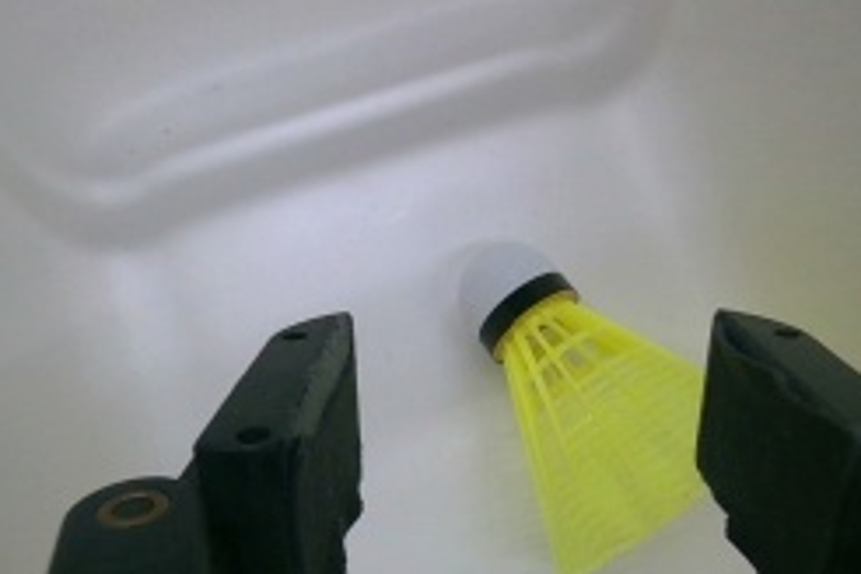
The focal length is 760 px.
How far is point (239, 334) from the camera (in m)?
0.204
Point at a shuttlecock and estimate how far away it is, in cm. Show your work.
Location: (607, 393)
Endpoints: (521, 419), (686, 363)
Apparent size = √((686 - 521)² + (419 - 363)²) = 174 px
True size ≈ 4.1 cm
Depth = focal length · true size / apparent size = 760 · 4.1 / 174 = 17.9 cm
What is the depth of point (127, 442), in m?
0.200
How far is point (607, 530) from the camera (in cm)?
18.3
